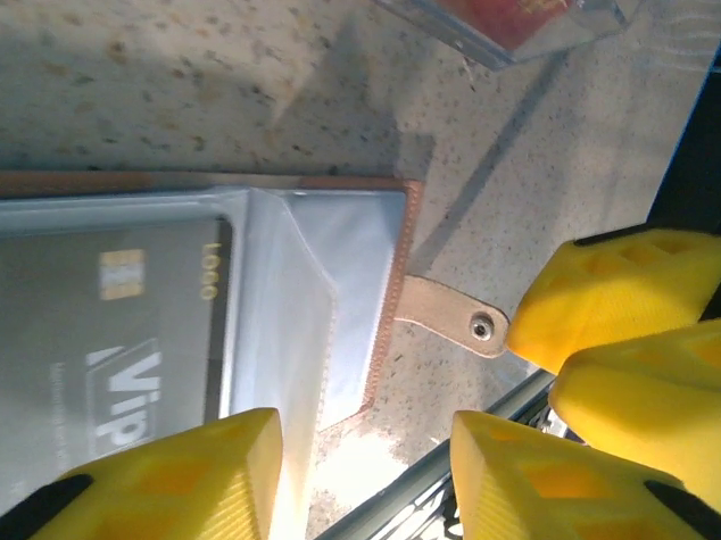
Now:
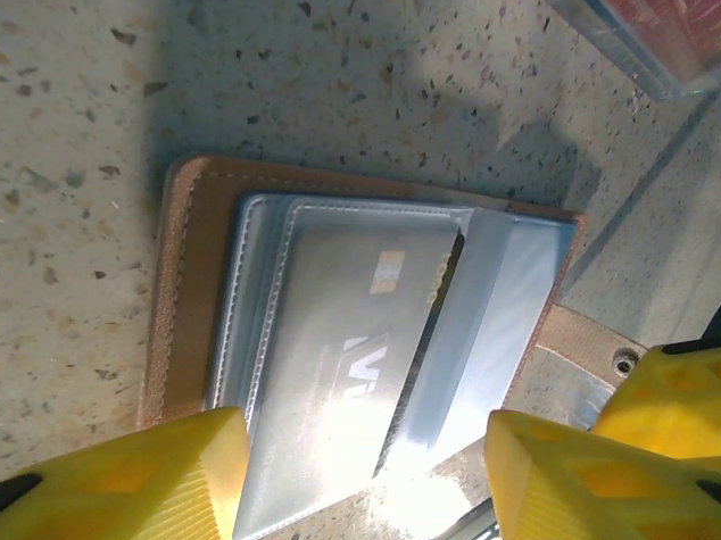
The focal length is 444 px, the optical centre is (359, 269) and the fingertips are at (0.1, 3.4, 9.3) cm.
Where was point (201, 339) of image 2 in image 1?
out of view
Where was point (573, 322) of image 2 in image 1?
[432, 291]
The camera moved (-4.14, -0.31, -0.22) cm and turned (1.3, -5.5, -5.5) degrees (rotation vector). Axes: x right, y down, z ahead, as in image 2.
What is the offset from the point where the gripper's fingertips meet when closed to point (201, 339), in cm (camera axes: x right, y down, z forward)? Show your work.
In image 1: out of view, so can't triangulate
Depth ≈ 8.6 cm
Right of the camera = (x - centre x) * depth / focal length = (201 - 359) * 8.6 / 444 = -3.1 cm
Down from the camera = (y - centre y) * depth / focal length = (339 - 269) * 8.6 / 444 = 1.4 cm
Offset = (right, down, depth) - fingertips = (-3.1, 1.4, 8.6) - (0.1, 3.4, 9.3) = (-3.2, -2.0, -0.7) cm
If I closed now, would that point be between the fingertips? no
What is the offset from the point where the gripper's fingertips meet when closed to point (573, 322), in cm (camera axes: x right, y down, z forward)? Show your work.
In image 1: (432, 291)
Lens distortion: small
With the camera's turn undone = (432, 291) rotated by (-1.3, 5.5, 5.5) degrees = (474, 311)
Disparity in x = 474 - 573 = -99 px
Pixels from centre = 474 - 359 = 115 px
Depth = (focal length * move right - pixels from centre * move ahead) / disparity = (444 * (-4.14) - 115 * (-0.22)) / (-99) = (-1838.16 - (-25.3)) / (-99) = -1812.86 / (-99) = 18.3 cm
Right of the camera = (x - centre x) * depth / focal length = (573 - 359) * 18.3 / 444 = 8.8 cm
Down from the camera = (y - centre y) * depth / focal length = (322 - 269) * 18.3 / 444 = 2.2 cm
Offset = (right, down, depth) - fingertips = (8.8, 2.2, 18.3) - (0.1, 3.4, 9.3) = (8.7, -1.2, 9.0) cm
If I closed now, would that point be between the fingertips? no
